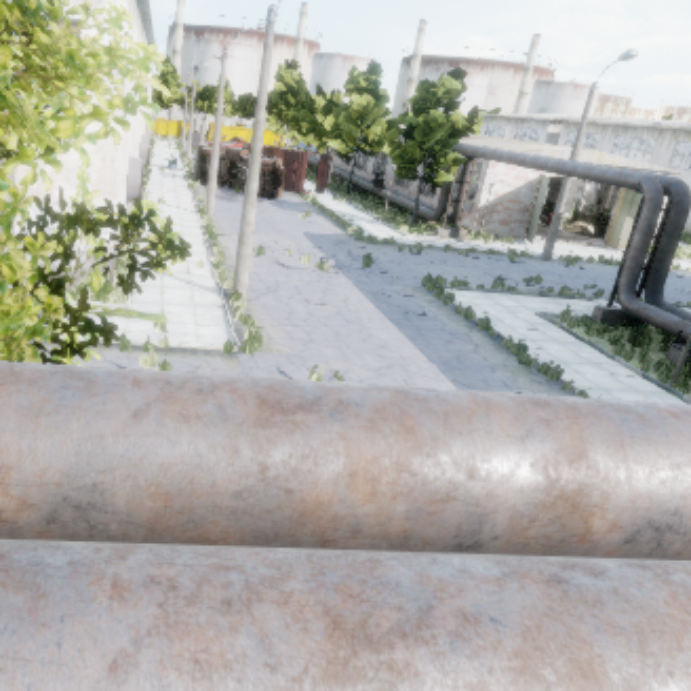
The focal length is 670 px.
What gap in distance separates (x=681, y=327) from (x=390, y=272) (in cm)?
1127

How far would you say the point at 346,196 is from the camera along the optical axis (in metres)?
53.2

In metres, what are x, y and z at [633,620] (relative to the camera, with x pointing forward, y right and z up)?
(1.44, 0.55, -0.54)

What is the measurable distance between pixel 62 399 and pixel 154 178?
2088 inches

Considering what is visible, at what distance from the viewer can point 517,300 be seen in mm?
28826

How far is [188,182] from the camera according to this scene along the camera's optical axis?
1984 inches

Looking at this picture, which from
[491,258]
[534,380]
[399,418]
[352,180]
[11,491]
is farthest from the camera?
[352,180]

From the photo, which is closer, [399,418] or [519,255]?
[399,418]

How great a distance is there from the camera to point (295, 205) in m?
46.9

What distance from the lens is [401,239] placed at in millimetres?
39322

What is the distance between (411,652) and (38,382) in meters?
1.33

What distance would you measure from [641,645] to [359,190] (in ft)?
194

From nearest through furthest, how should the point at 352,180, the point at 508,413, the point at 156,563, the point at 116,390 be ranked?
the point at 156,563, the point at 116,390, the point at 508,413, the point at 352,180

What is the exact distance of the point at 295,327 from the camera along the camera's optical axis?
2073 cm

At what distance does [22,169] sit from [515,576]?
72.8ft

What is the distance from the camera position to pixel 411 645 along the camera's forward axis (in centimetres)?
126

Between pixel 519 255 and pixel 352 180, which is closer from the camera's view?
pixel 519 255

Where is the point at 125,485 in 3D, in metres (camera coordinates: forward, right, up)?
(1.89, -0.65, -0.41)

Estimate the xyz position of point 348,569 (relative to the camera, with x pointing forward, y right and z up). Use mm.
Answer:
(1384, -2, -456)

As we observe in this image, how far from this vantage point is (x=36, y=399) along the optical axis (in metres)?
1.88

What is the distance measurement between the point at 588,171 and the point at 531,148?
705 inches

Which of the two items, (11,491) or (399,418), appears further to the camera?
(399,418)

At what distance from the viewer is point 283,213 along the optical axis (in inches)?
1671
